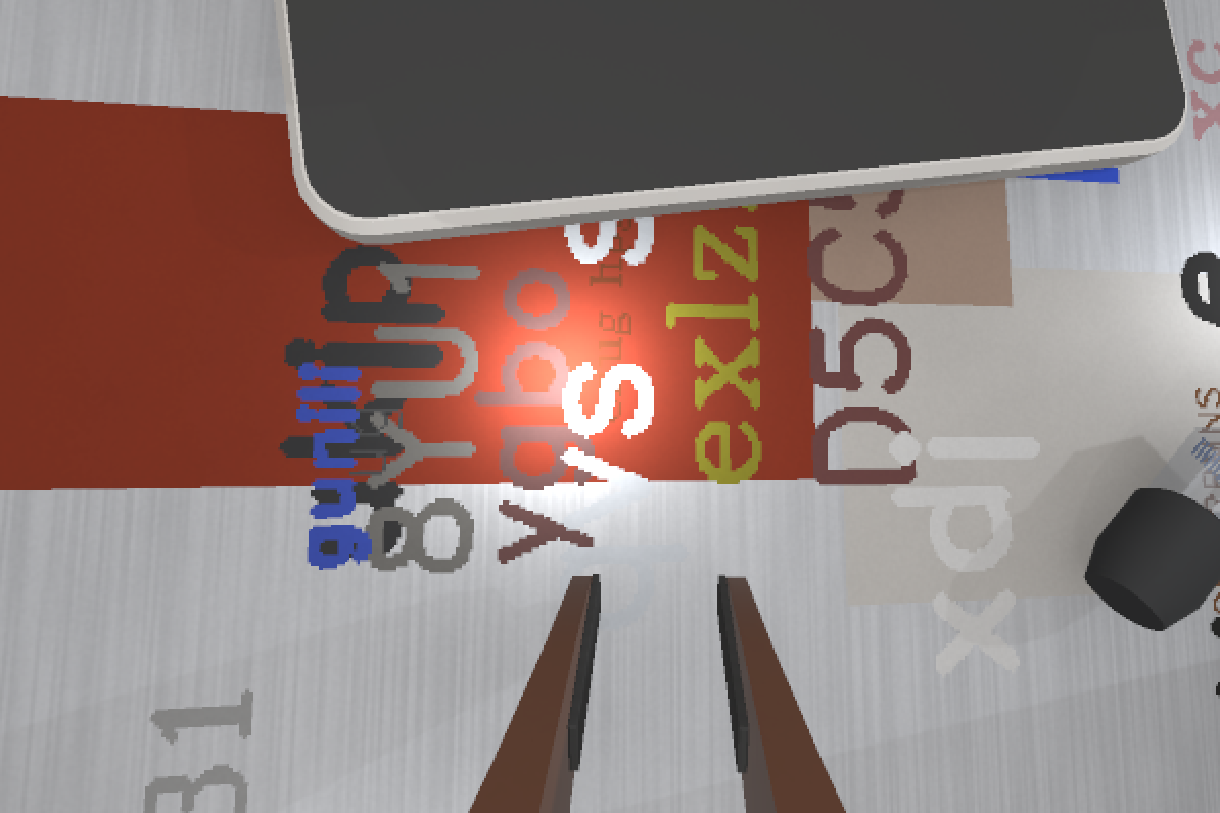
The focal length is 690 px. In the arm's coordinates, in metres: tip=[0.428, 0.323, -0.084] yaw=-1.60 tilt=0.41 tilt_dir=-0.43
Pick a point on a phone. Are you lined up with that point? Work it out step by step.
Phone: at (704, 31)
Where the gripper would land: (650, 579)
Offset right in the image: about 0.007 m
Offset up in the image: about 0.081 m
Image right, in the arm's axes = (cos(yaw), sin(yaw)) = (cos(-1.60), sin(-1.60)) = (-0.029, -1.000)
Image up, in the arm's axes = (-sin(yaw), cos(yaw)) = (1.000, -0.029)
Move = offset right * image right + offset up * image up = 0.007 * (-0.029, -1.000) + 0.081 * (1.000, -0.029) = (0.081, -0.009) m
New position = tip + move = (0.428, 0.323) + (0.081, -0.009) = (0.509, 0.314) m
Distance to move = sqrt(0.081^2 + (-0.009)^2) = 0.081 m
Lined up (within 0.02 m)? 0.081 >= 0.02, so no
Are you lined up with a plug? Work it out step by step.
Plug: at (1184, 528)
Where the gripper would land: (650, 579)
Offset right in the image: about 0.078 m
Offset up in the image: about 0.008 m
Image right, in the arm's axes = (cos(yaw), sin(yaw)) = (cos(-1.60), sin(-1.60)) = (-0.029, -1.000)
Image up, in the arm's axes = (-sin(yaw), cos(yaw)) = (1.000, -0.029)
Move = offset right * image right + offset up * image up = 0.078 * (-0.029, -1.000) + 0.008 * (1.000, -0.029) = (0.006, -0.078) m
New position = tip + move = (0.428, 0.323) + (0.006, -0.078) = (0.434, 0.245) m
Distance to move = sqrt(0.006^2 + (-0.078)^2) = 0.078 m
Lined up (within 0.02 m)? 0.078 >= 0.02, so no
